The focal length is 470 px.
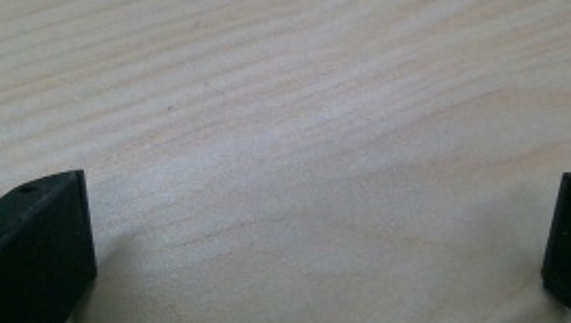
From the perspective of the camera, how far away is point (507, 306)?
0.09 metres

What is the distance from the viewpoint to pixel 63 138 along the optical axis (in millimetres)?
112

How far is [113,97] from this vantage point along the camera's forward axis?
117 millimetres

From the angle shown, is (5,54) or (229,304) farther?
(5,54)

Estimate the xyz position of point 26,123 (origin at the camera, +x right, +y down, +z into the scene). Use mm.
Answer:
(-64, -9, 113)

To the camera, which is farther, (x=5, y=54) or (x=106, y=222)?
(x=5, y=54)

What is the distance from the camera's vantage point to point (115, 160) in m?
0.11

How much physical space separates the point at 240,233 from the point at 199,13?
0.06 metres

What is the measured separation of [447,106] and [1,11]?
4.88 inches

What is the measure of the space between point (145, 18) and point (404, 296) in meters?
0.10

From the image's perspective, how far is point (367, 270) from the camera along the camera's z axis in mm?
97

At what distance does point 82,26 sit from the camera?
127 mm

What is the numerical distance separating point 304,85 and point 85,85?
56 mm

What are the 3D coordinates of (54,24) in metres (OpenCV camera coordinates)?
(-0.064, -0.038, 0.127)

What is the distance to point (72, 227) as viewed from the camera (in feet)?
0.26

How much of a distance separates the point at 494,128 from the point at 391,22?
0.04 metres

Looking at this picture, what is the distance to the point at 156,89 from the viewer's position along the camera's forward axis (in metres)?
0.12

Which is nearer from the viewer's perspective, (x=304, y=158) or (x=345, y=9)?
(x=304, y=158)

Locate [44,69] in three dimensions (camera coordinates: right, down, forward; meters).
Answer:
(-0.063, -0.024, 0.120)

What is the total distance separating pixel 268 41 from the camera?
0.12 metres
